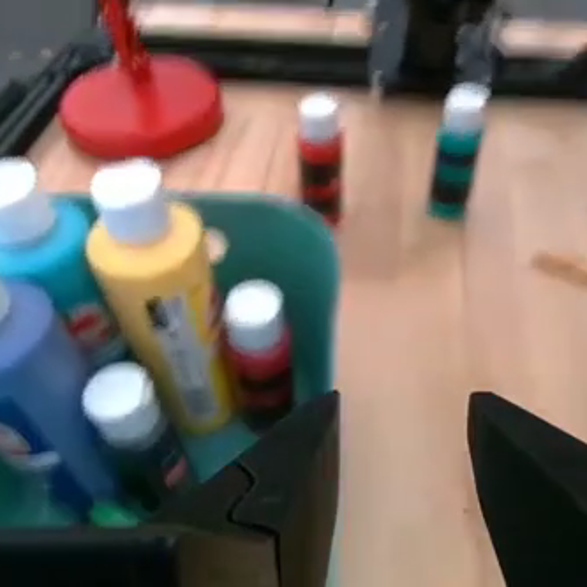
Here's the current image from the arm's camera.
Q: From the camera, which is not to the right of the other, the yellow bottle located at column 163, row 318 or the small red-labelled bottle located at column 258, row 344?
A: The yellow bottle.
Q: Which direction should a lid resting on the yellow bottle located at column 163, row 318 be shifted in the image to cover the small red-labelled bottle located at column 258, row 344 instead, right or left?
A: Right.
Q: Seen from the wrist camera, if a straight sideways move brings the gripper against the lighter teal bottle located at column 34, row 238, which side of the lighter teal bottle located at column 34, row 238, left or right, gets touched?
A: Right.
